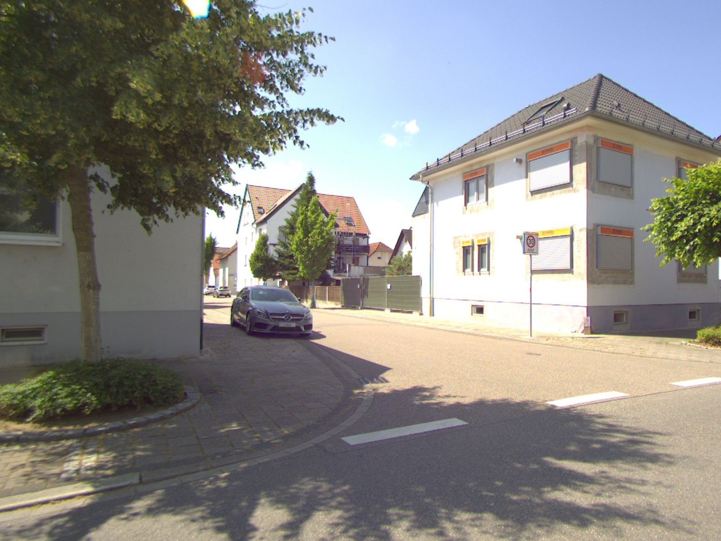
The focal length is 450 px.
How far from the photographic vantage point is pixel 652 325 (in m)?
16.1

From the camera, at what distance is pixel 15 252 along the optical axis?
25.6 feet

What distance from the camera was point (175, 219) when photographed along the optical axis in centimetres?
883

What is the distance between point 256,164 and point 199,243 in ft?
10.5

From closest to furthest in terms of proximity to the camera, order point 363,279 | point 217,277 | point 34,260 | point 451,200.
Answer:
point 34,260, point 451,200, point 363,279, point 217,277

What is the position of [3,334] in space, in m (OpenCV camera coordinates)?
(-5.88, 1.01, 7.86)

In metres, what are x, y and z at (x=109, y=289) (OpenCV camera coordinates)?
(-4.47, 0.32, 8.40)

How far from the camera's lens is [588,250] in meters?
14.6

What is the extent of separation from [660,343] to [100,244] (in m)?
13.4

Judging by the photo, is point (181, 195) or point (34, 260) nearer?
point (181, 195)

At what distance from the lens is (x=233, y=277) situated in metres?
72.2

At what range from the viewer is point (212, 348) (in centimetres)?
968

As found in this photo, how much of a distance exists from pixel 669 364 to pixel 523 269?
846cm

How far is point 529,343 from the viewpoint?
11.6 meters

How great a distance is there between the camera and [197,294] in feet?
30.6

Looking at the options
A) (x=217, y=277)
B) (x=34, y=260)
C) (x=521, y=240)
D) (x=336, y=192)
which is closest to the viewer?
(x=34, y=260)

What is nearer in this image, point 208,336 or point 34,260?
point 34,260

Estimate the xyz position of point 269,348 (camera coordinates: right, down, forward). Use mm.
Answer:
(-1983, 1643, 10118)

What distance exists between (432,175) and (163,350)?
54.1ft

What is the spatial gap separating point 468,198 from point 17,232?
16.0 meters

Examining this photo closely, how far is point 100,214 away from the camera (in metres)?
8.29

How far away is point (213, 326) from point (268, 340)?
3235 mm

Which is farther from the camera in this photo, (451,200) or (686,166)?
(451,200)
